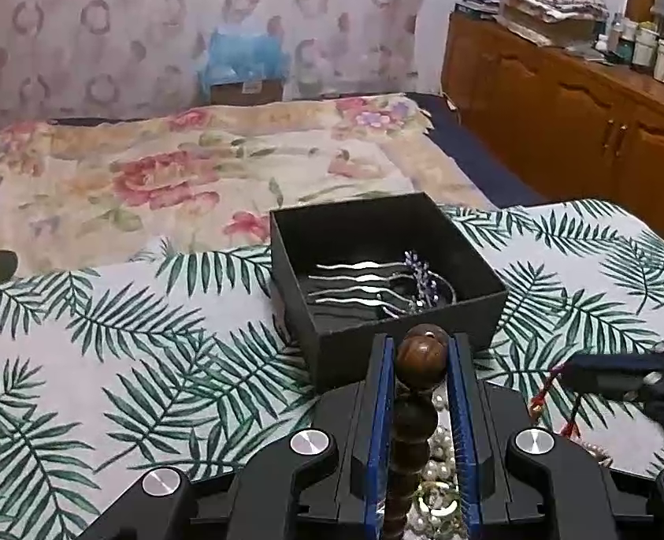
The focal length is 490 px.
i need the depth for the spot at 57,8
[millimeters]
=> 1556 millimeters.
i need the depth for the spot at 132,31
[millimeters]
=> 1734 millimeters.
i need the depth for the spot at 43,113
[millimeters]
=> 1799 millimeters.
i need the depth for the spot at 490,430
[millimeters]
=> 86 millimeters.
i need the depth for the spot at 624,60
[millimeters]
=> 1480 millimeters.
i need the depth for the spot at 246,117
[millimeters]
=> 1366 millimeters.
